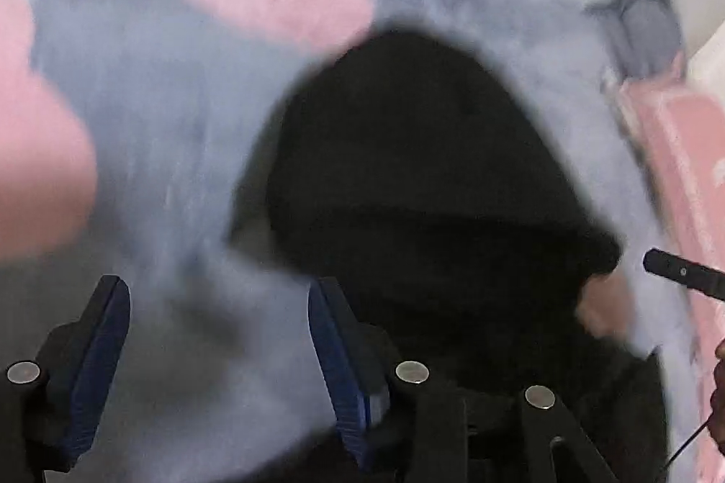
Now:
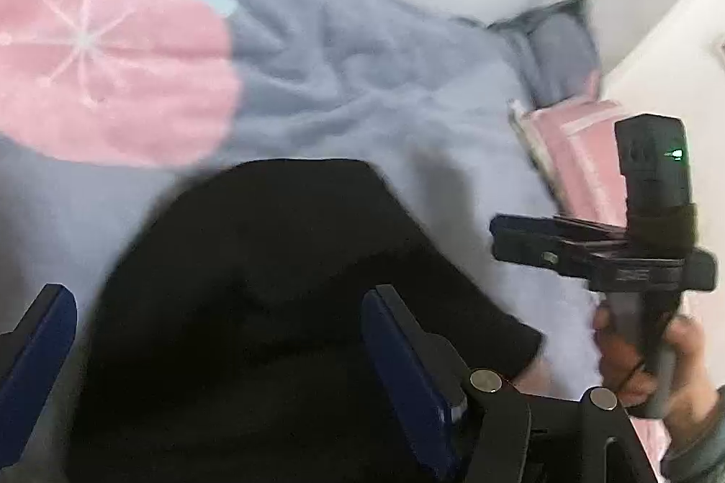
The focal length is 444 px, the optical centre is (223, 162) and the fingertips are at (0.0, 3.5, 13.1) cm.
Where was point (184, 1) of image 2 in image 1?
out of view
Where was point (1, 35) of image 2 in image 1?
out of view
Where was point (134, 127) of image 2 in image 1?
[299, 18]
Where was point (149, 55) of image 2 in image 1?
out of view
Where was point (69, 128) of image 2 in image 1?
[252, 10]
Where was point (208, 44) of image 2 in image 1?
out of view
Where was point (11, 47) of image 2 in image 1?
out of view
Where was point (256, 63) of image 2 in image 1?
out of view
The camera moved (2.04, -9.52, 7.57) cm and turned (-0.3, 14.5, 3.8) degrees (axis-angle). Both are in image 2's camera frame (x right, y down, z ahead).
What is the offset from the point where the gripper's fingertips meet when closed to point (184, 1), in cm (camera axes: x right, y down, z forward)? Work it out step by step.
In image 1: out of view, so can't triangulate
Estimated depth ≈ 32.7 cm
Right of the camera ≈ -3.0 cm
Down from the camera ≈ -12.4 cm
From the fingertips = (right, down, depth) - fingertips = (-3.0, -12.4, 32.7) - (0.0, 3.5, 13.1) = (-3.0, -15.9, 19.6) cm
Between the fingers? no
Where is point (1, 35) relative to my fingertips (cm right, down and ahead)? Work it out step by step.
In image 1: out of view, so can't triangulate
Estimated depth ≈ 23.5 cm
Right of the camera ≈ -13.3 cm
Down from the camera ≈ -7.6 cm
From the fingertips = (right, down, depth) - fingertips = (-13.3, -7.6, 23.5) - (0.0, 3.5, 13.1) = (-13.3, -11.1, 10.4) cm
Between the fingers? no
